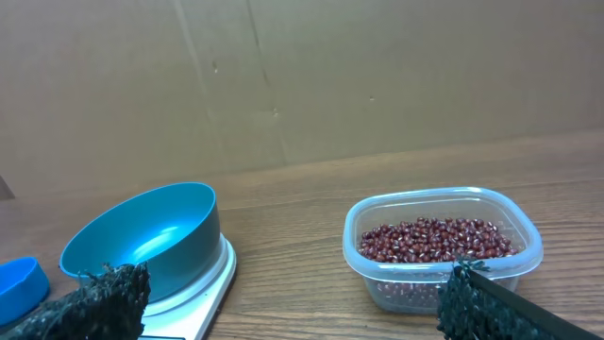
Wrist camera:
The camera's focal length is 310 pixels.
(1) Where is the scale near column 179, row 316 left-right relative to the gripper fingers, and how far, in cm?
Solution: left by 12.3
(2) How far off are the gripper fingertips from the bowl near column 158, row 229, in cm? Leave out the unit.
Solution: 37.9
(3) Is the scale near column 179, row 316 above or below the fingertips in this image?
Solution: Below.
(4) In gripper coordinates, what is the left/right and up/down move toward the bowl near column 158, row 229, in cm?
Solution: left by 19.6 / down by 17.8
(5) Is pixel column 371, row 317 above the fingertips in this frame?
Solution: No.
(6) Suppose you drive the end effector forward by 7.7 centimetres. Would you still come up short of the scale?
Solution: Yes.
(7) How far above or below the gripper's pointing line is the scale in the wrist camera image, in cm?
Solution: down by 19.5
